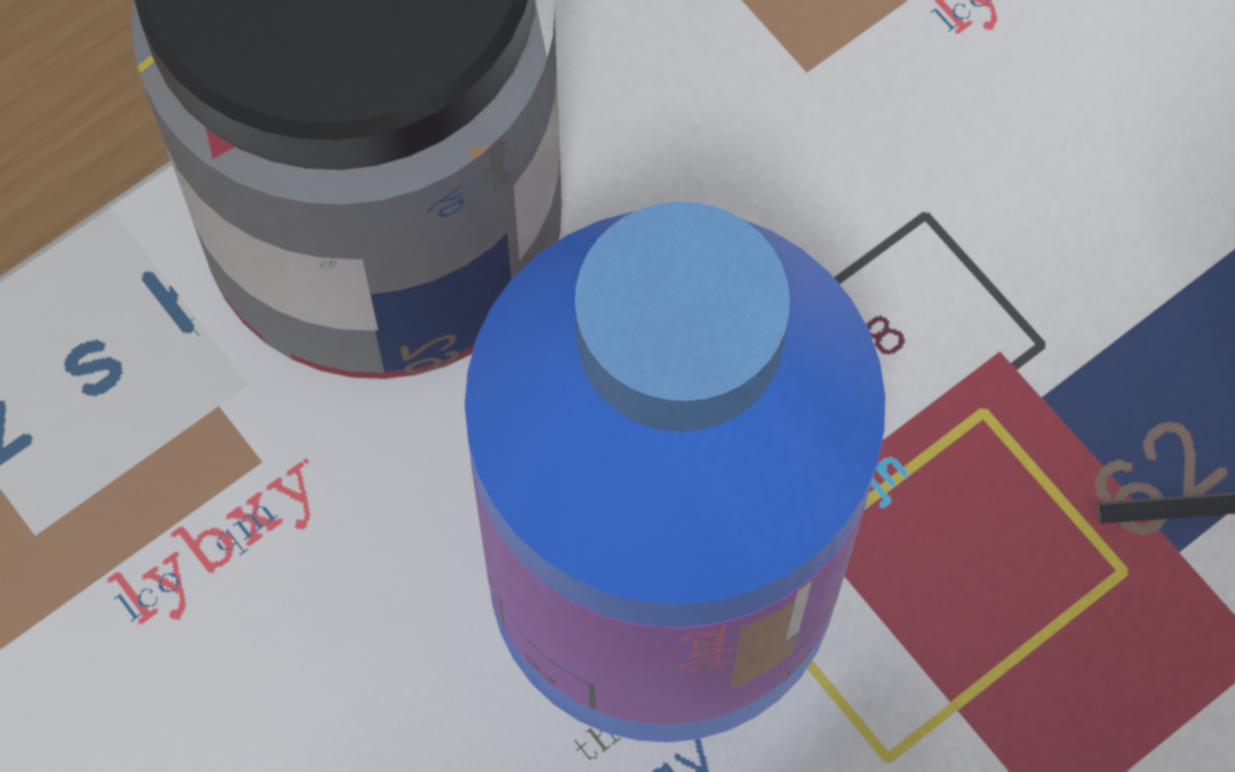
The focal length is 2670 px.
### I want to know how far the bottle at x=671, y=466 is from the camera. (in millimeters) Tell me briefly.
Close to 386mm.

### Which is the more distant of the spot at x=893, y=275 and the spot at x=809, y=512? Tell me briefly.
The spot at x=893, y=275 is the farther one.

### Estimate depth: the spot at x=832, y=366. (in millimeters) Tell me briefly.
400mm.

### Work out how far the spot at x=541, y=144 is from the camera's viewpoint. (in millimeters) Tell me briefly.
About 460mm from the camera.

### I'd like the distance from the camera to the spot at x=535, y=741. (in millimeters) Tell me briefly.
It's about 488mm away.

